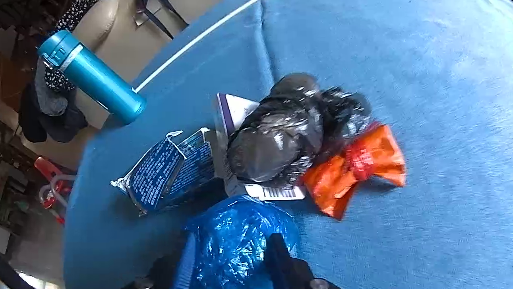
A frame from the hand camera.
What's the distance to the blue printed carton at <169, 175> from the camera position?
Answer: About 181 millimetres.
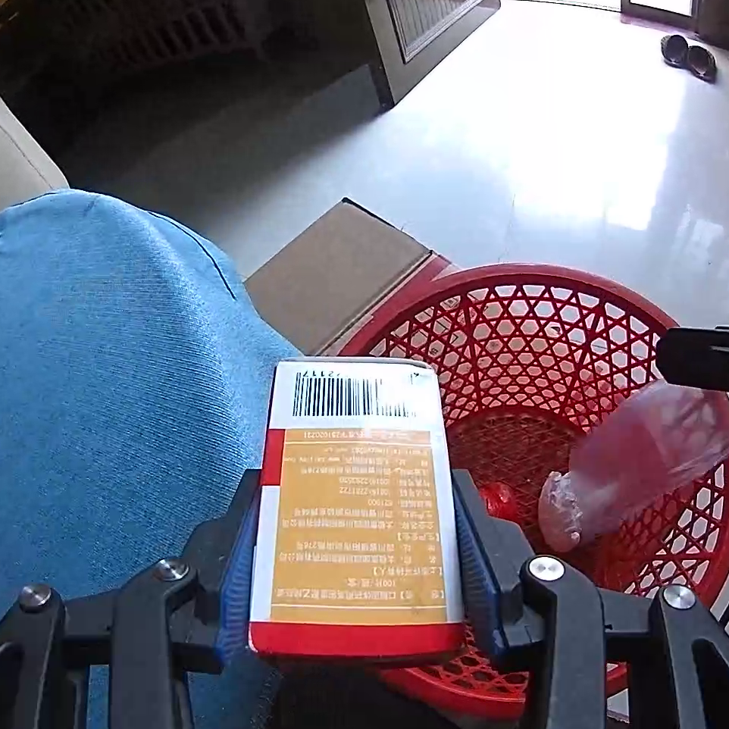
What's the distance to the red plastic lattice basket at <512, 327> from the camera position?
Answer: About 289 millimetres.
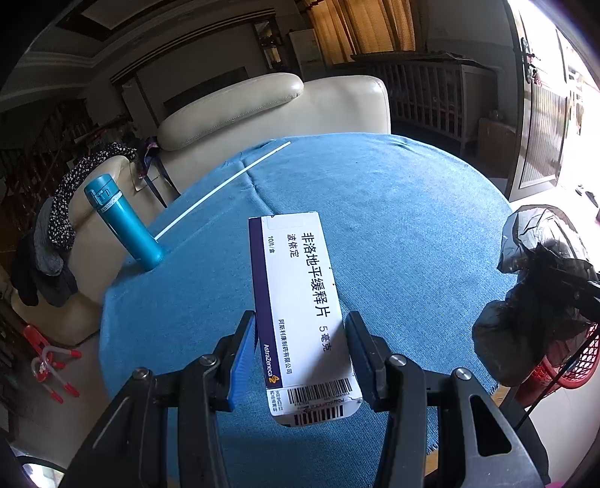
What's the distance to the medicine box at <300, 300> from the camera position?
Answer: About 119 millimetres.
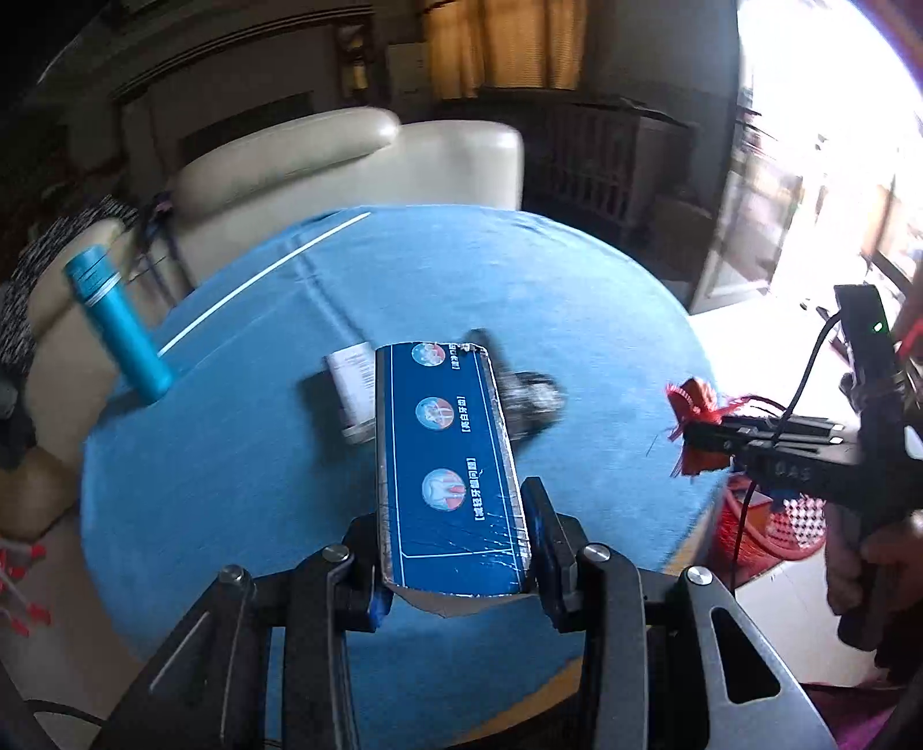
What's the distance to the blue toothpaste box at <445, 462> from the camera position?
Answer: About 94 millimetres.
